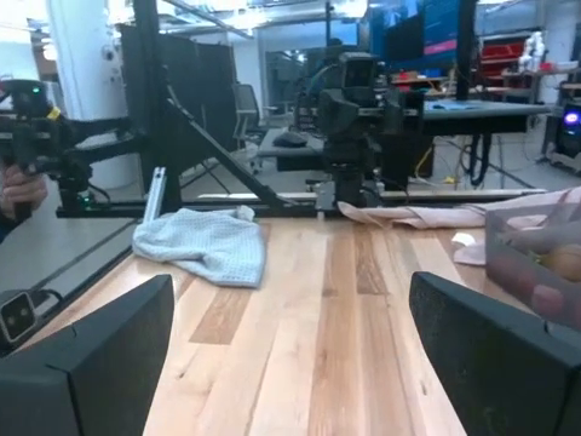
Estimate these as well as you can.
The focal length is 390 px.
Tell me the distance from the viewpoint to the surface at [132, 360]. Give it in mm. 76 mm
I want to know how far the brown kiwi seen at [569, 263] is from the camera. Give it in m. 0.446 m
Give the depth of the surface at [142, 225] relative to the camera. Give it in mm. 657 mm
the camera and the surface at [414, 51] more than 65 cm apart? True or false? true
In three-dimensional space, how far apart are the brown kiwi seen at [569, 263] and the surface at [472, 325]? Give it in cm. 44.8 cm
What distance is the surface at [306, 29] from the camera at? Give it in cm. 454.6 cm
